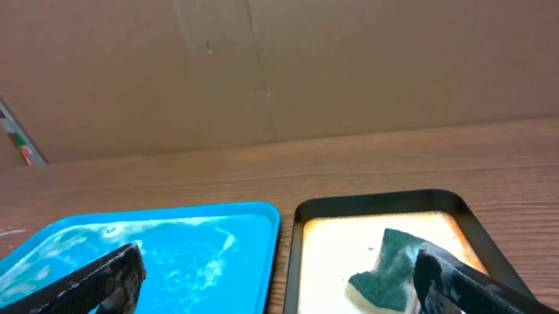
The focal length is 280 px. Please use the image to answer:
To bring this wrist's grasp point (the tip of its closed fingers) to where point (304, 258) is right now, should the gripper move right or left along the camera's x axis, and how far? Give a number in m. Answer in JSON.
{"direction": "right", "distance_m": 0.031}

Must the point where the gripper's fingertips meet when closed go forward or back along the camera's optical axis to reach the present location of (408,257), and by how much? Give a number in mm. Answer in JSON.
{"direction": "forward", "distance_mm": 168}

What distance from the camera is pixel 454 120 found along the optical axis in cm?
56.2

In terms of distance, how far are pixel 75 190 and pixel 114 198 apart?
0.495 feet

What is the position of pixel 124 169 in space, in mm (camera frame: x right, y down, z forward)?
(-374, 34, 692)

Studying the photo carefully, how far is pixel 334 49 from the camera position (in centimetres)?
54.0

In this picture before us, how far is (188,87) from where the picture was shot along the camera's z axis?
63.8cm

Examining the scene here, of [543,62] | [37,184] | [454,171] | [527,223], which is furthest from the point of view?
[37,184]

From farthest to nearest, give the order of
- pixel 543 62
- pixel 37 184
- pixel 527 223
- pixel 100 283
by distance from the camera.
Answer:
pixel 37 184, pixel 543 62, pixel 527 223, pixel 100 283

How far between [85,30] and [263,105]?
0.429 metres

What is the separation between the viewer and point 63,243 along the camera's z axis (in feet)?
1.453

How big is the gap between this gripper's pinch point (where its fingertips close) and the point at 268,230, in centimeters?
29.4

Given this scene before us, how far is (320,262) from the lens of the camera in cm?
30.4

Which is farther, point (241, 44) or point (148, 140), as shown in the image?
point (148, 140)

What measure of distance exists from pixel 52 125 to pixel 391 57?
0.898 metres

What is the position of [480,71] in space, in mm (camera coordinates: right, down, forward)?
(371, -154, 510)

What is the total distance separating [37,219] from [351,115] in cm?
65.6

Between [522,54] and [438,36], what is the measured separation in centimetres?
14.4

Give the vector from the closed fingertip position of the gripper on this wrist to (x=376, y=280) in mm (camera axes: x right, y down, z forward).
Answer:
(89, 75, 154)

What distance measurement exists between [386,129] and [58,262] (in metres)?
0.615

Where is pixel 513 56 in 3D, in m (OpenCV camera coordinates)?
(0.411, -0.174, 0.488)

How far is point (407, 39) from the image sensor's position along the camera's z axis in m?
0.508

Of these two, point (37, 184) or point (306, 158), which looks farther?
point (37, 184)

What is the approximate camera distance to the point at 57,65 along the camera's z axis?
2.257 ft

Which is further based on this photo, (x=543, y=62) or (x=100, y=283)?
(x=543, y=62)

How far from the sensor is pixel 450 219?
1.051ft

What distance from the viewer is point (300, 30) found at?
0.534m
